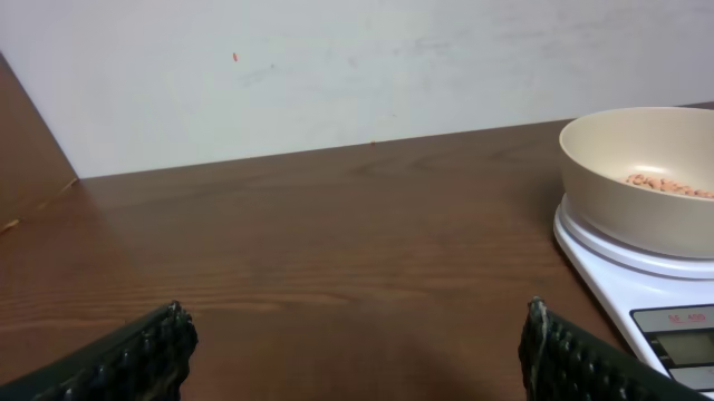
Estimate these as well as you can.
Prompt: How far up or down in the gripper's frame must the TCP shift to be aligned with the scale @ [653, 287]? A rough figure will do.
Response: Go 98mm down.

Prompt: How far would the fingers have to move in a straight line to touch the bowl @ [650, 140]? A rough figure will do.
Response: Around 375mm, I'd say.

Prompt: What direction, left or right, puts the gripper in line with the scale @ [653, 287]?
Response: Right.

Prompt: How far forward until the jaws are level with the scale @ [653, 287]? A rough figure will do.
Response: Estimated 135mm.

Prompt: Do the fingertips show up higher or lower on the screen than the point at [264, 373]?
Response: In the photo, the fingertips appear higher than the point at [264, 373].

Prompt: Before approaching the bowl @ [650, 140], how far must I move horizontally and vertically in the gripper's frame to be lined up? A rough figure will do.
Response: It's 273mm right and 24mm down.

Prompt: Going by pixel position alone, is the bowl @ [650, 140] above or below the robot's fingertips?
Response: In the 2D image, the bowl @ [650, 140] is above the robot's fingertips.

